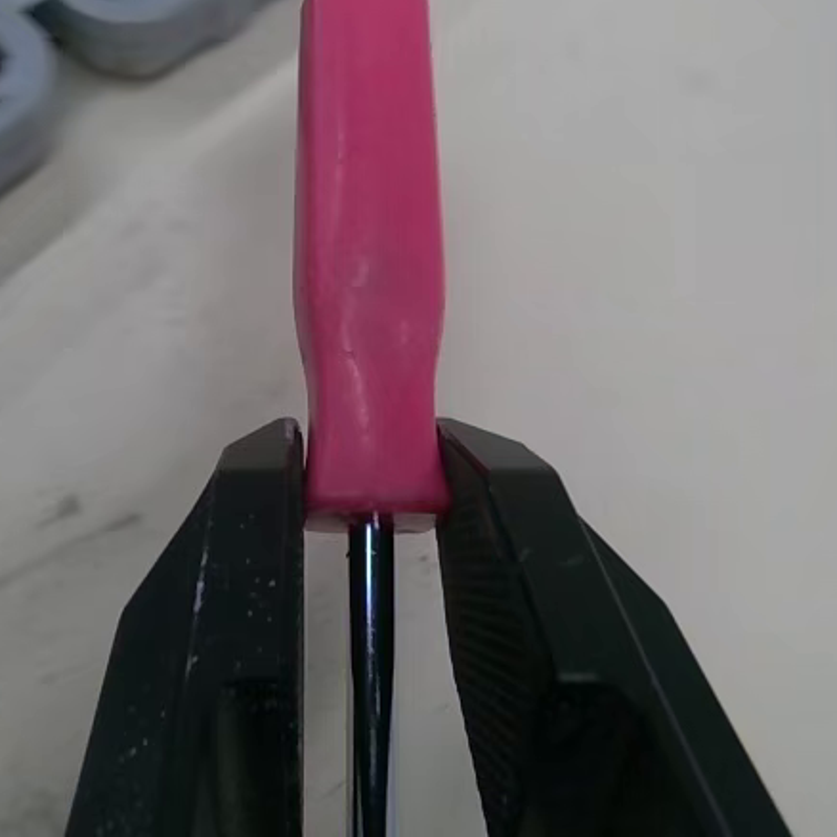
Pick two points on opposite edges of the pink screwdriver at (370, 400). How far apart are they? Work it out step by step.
Real size ≈ 1.6 cm
Edges: (310, 402), (433, 399)
Size in the image = √((433 - 310)² + (402 - 399)²) = 123 px
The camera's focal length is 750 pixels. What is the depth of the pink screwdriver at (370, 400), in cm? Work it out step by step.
Distance from the camera = focal length × real size / size in the image = 750 × 1.6 / 123 = 9.8 cm
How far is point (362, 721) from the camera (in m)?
0.085
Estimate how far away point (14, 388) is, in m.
0.133
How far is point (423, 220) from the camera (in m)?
0.102
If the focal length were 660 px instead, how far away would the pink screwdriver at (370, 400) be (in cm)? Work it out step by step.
Distance from the camera = focal length × real size / size in the image = 660 × 1.6 / 123 = 8.6 cm
